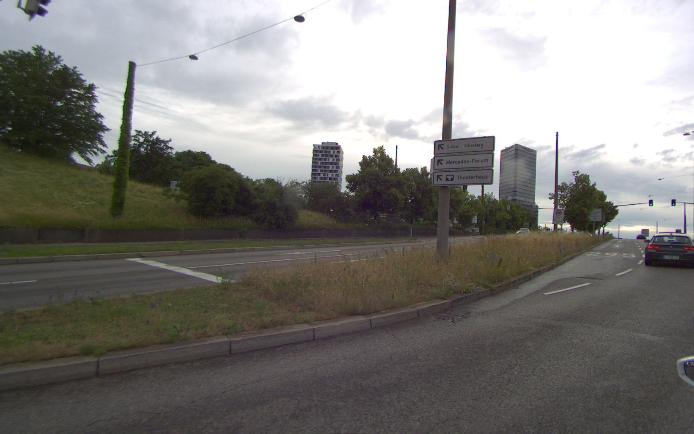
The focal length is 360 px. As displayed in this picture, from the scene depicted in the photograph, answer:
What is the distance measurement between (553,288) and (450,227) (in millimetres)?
57991

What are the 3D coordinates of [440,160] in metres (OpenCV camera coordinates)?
(3.12, -1.94, 12.24)

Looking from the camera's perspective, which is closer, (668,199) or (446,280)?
(446,280)

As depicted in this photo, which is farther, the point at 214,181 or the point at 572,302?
the point at 214,181

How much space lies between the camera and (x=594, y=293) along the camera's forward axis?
8238 millimetres

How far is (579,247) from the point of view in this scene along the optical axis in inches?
947

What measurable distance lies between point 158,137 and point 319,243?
52405 mm

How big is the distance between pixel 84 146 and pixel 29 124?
487cm

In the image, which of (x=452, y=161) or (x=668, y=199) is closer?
(x=452, y=161)

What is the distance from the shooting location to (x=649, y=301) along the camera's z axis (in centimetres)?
746

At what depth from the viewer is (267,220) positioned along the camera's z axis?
3136 cm

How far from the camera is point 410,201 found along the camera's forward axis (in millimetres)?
54283

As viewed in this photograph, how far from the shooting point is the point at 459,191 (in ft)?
207

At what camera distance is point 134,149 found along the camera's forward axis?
55597 millimetres

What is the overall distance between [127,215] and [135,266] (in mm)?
15513

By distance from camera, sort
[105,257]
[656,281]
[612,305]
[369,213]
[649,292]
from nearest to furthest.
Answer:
[612,305]
[649,292]
[656,281]
[105,257]
[369,213]

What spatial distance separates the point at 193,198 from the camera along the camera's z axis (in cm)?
2767

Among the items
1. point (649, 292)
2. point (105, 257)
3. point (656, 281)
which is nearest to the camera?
point (649, 292)

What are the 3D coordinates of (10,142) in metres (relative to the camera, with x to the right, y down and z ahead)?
(-33.16, -7.24, 34.76)

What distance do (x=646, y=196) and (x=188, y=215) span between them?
71.2m

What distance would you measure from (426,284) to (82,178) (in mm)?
30945

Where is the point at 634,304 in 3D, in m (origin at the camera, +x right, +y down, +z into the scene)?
(5.71, 1.64, 7.15)

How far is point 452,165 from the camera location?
12.0 metres
